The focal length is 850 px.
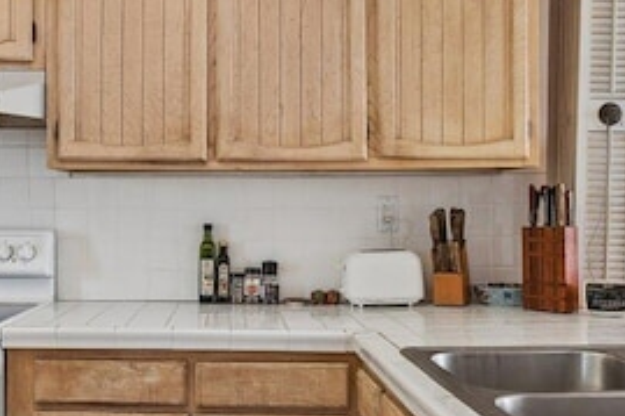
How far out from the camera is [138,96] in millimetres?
2612

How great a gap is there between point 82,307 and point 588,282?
162 centimetres

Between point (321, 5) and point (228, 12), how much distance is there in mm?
288

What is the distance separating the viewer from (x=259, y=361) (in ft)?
7.56

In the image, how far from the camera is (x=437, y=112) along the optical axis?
105 inches

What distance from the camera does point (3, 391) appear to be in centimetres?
227

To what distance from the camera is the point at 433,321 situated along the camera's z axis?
97.9 inches

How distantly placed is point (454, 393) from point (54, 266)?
5.96ft

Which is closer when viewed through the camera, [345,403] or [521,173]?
[345,403]

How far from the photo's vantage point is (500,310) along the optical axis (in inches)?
110

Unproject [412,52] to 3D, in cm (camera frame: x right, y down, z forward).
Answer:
(30, -48, 266)

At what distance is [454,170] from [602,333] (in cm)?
80

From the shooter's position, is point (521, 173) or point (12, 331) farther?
point (521, 173)

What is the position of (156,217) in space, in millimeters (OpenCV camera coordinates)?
(-545, 34, 2944)

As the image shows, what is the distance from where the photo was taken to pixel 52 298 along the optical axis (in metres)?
2.85

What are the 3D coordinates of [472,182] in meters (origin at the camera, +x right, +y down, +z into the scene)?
(0.56, -0.09, 3.01)

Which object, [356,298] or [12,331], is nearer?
[12,331]

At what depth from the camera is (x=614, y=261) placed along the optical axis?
274 cm

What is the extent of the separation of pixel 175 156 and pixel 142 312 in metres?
0.50

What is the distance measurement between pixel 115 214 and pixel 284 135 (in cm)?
71

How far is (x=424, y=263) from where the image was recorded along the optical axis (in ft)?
9.75
